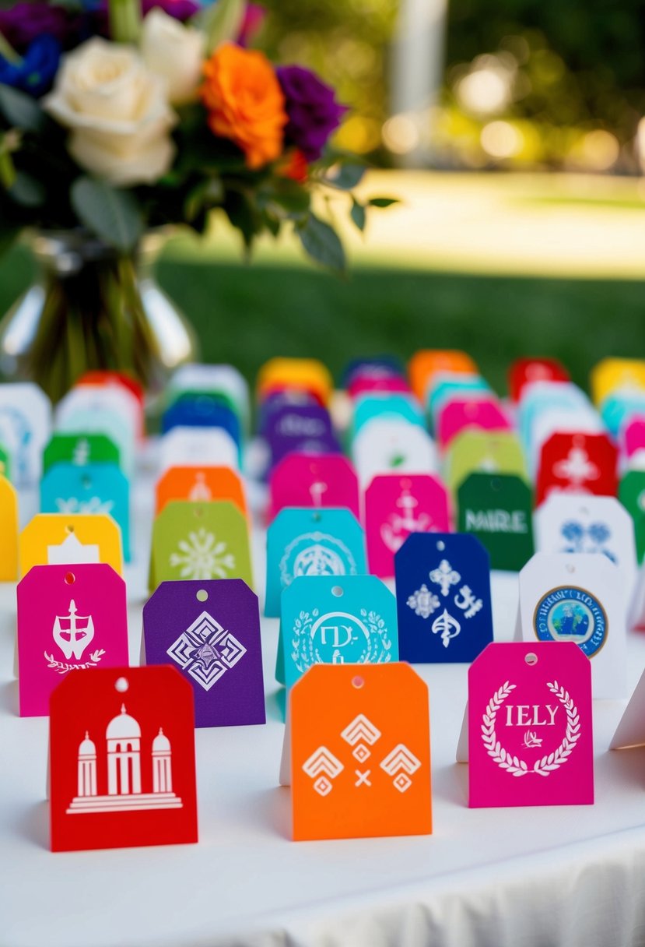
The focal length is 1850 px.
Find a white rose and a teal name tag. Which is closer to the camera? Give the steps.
White rose: pixel (113, 114), depth ~ 110.3 cm
Teal name tag: pixel (334, 624), depth ~ 80.1 cm
Comparison: 80.1 < 110.3
Closer: teal name tag
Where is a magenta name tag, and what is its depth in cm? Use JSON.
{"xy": [531, 726], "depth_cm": 74.2}
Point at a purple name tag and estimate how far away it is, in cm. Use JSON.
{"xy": [210, 647], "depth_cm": 79.3}
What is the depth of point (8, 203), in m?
1.166
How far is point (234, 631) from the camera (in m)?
0.794
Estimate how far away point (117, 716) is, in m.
0.707
